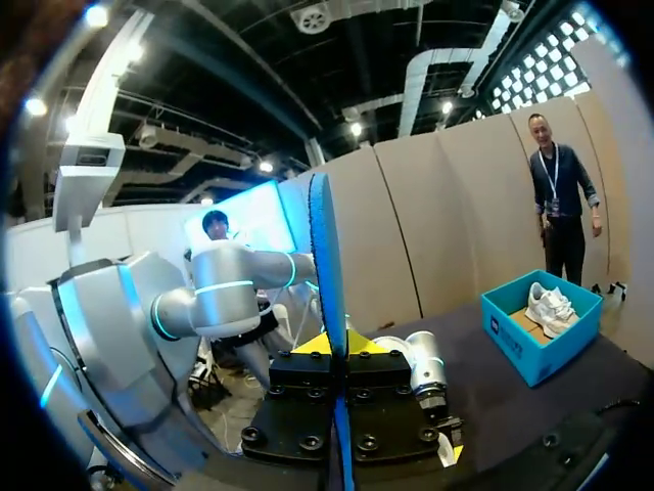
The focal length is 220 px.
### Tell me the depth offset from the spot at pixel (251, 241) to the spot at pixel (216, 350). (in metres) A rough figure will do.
~0.6 m

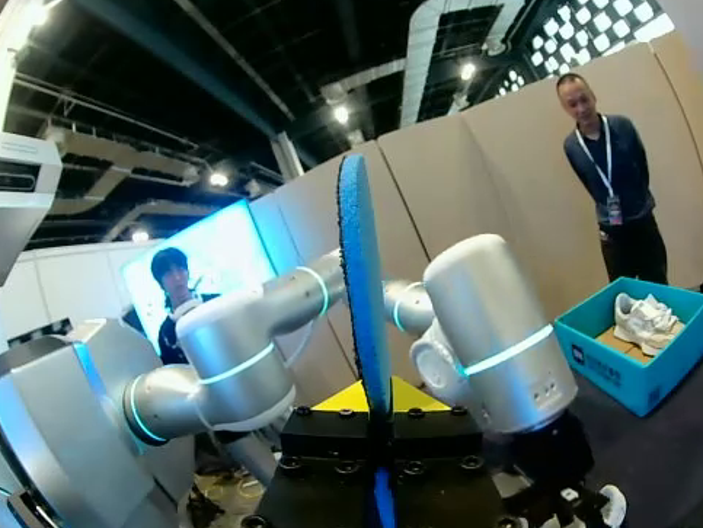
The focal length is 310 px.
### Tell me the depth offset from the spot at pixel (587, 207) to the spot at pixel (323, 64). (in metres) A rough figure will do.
~2.8 m

